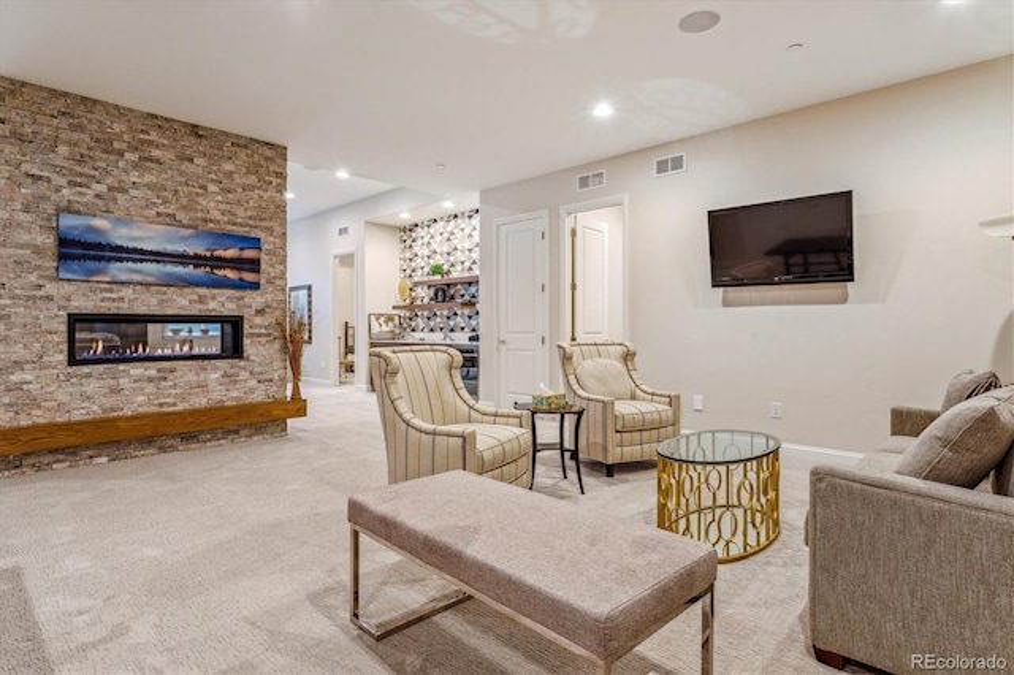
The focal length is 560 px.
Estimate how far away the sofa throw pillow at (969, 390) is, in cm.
253.5
